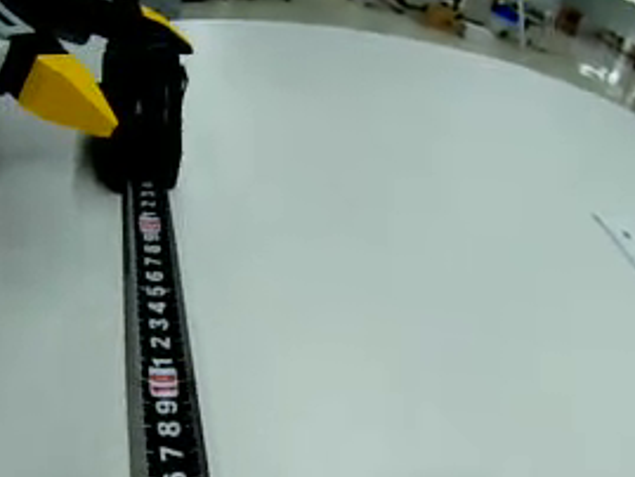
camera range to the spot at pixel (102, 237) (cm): 24.4
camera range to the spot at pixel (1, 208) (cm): 25.0
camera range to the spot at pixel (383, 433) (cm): 18.9
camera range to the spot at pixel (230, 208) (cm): 28.0
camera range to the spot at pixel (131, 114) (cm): 26.2
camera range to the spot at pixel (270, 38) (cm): 56.0
